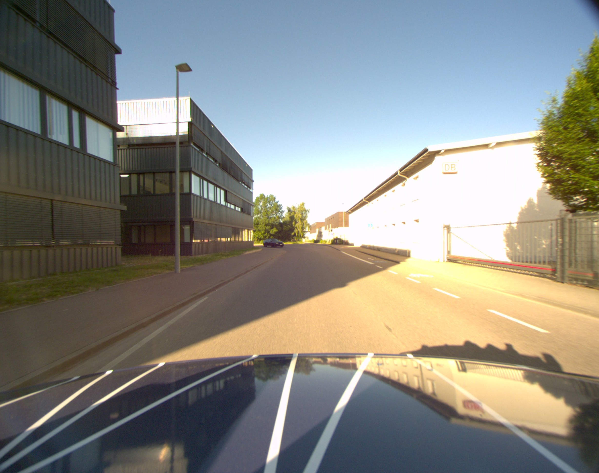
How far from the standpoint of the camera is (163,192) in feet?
56.2

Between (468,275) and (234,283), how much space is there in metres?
9.78

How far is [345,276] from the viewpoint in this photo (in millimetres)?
9776

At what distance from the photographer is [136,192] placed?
52.6 feet

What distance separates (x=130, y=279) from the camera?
803cm

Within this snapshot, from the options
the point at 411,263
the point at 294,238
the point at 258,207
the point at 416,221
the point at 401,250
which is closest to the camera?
the point at 411,263

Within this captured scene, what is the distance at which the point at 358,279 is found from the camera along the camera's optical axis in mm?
8873

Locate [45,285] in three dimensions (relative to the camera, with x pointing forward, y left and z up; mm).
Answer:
(6303, 7364, -1422)

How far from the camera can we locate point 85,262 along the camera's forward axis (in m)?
8.30

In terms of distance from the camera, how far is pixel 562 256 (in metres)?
6.82

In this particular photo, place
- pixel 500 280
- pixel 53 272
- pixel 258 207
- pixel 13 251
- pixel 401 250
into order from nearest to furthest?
pixel 13 251, pixel 53 272, pixel 500 280, pixel 401 250, pixel 258 207

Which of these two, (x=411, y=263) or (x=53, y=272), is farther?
(x=411, y=263)

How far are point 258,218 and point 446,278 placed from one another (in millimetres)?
54985

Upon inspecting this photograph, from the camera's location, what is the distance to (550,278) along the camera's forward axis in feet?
24.2

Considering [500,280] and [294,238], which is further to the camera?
[294,238]

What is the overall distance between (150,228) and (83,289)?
1334cm

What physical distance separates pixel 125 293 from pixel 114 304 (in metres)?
1.15

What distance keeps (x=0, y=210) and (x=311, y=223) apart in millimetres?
63571

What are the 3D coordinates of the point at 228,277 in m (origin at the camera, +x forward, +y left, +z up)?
(9.43, 3.03, -1.74)

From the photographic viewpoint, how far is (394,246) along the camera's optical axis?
20154 millimetres

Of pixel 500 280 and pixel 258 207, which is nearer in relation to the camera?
pixel 500 280

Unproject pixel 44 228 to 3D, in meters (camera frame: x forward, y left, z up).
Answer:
(6.97, 8.14, 0.26)

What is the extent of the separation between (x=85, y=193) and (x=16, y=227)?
98.6 inches
